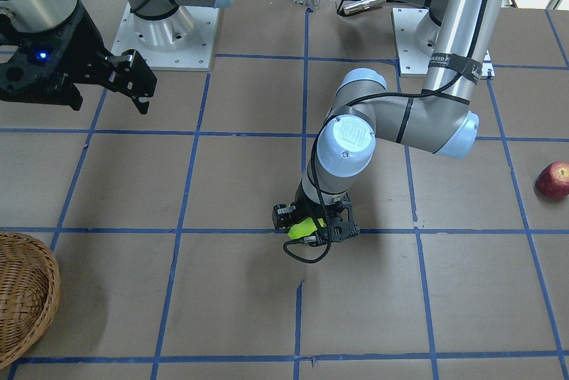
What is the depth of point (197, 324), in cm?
75.4
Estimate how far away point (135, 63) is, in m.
0.490
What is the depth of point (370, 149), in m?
0.555
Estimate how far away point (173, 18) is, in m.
1.014
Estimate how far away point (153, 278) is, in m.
0.795
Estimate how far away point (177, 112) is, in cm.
98.9
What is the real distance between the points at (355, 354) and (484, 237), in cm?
35.8
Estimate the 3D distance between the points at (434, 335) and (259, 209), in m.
0.425
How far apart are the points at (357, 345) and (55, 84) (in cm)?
61.6
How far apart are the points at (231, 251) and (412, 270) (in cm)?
36.5
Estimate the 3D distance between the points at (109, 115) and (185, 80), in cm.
19.5
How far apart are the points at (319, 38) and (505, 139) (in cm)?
55.9
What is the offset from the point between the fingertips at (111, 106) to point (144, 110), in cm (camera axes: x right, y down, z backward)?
4.9, 0.7, 0.7
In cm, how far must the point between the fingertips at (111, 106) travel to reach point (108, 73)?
9.1
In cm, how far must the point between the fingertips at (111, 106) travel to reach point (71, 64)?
12.9
